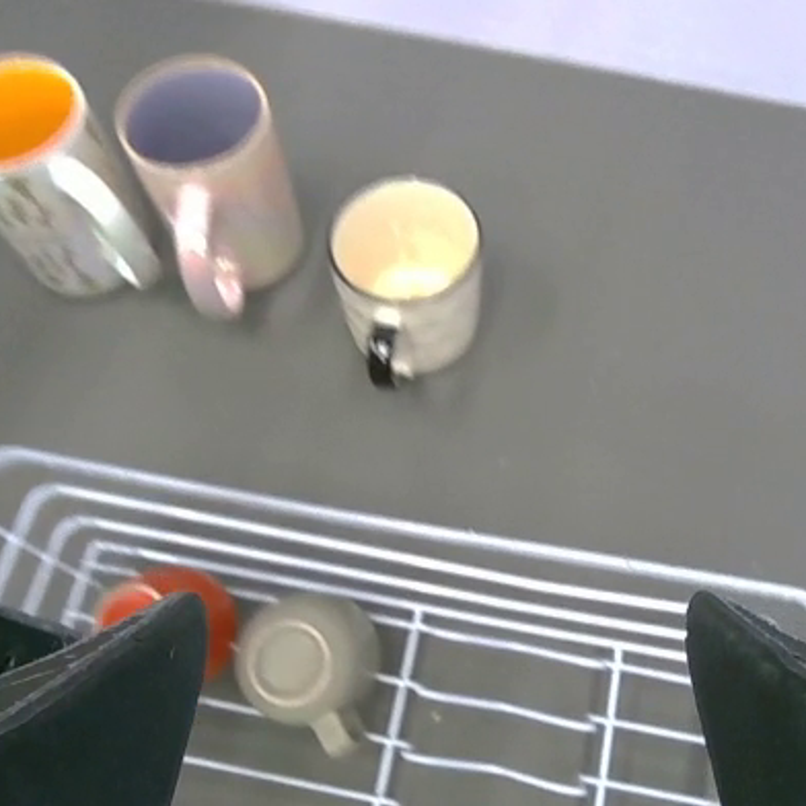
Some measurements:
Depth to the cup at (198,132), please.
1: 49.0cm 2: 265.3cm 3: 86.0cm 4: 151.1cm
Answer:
1: 49.0cm
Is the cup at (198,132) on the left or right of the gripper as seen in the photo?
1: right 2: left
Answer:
2: left
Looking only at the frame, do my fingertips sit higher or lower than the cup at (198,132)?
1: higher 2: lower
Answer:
2: lower
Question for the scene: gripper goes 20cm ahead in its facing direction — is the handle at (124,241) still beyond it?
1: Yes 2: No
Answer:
1: Yes
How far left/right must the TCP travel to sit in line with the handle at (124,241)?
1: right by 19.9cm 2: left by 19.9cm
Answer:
2: left by 19.9cm
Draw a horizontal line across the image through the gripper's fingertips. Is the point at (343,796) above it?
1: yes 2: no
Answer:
2: no
